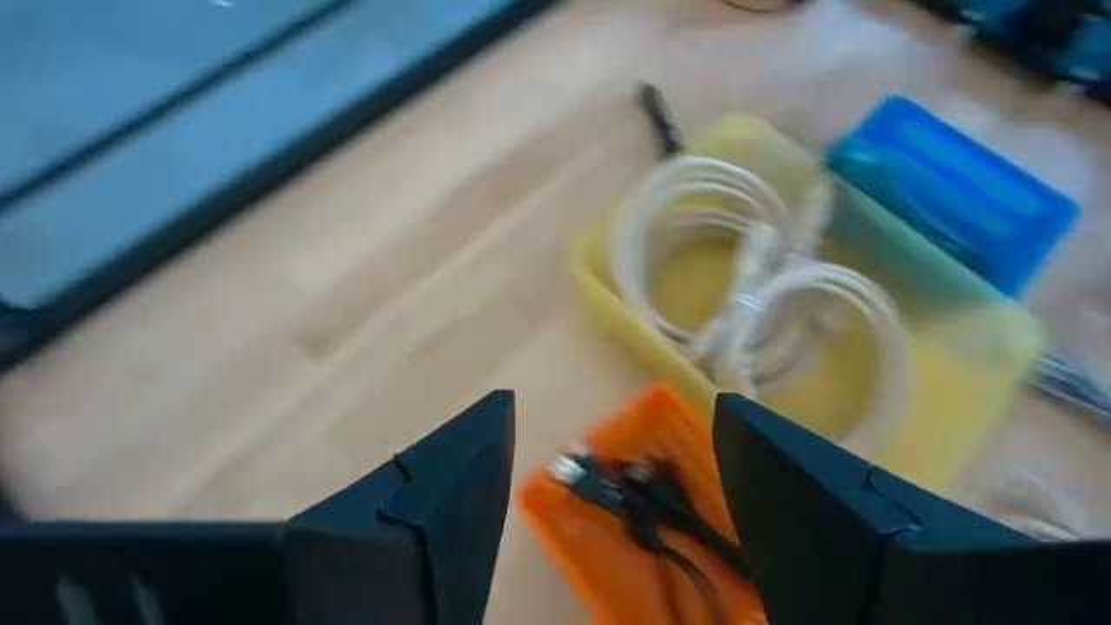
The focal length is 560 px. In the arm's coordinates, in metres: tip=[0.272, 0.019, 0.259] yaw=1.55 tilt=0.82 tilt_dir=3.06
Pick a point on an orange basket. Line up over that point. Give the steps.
Orange basket: pixel (651, 502)
Spot straight below the gripper: (553, 535)
Offset right in the image ~ 0.062 m
Offset up in the image ~ 0.021 m
Image right, in the arm's axes = (cos(yaw), sin(yaw)) = (cos(1.55), sin(1.55)) = (0.021, 1.000)
Image up, in the arm's axes = (-sin(yaw), cos(yaw)) = (-1.000, 0.021)
Move = offset right * image right + offset up * image up = 0.062 * (0.021, 1.000) + 0.021 * (-1.000, 0.021) = (-0.020, 0.062) m
Target = tip + move = (0.272, 0.019) + (-0.020, 0.062) = (0.252, 0.081) m
Length of the move = sqrt((-0.020)**2 + 0.062**2) = 0.065 m
Lined up already (within 0.02 m)? 0.065 >= 0.02, so no
